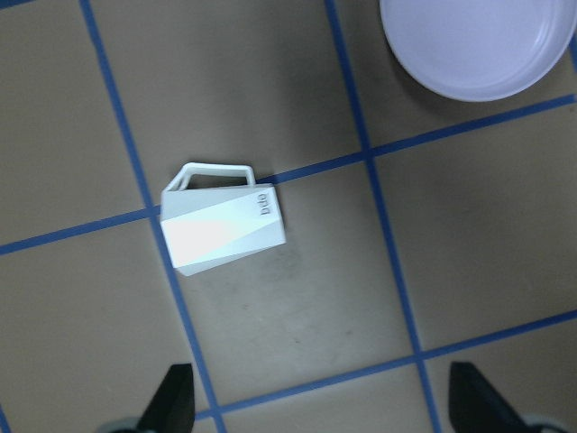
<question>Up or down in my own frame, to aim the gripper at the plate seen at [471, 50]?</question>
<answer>up</answer>
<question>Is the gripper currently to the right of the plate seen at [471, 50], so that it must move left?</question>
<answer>no</answer>
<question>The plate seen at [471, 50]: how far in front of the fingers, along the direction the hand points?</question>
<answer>29.0 cm</answer>
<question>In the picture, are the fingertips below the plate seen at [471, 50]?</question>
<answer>yes</answer>
